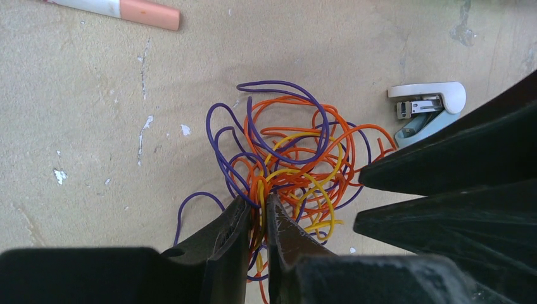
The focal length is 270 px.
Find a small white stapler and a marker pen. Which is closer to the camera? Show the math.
Small white stapler: pixel (435, 104), depth ≈ 22.1 cm
Marker pen: pixel (148, 12), depth ≈ 15.3 cm
Depths: 15.3 < 22.1
Answer: marker pen
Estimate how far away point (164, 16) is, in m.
0.156
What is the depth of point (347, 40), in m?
0.210
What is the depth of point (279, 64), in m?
0.191
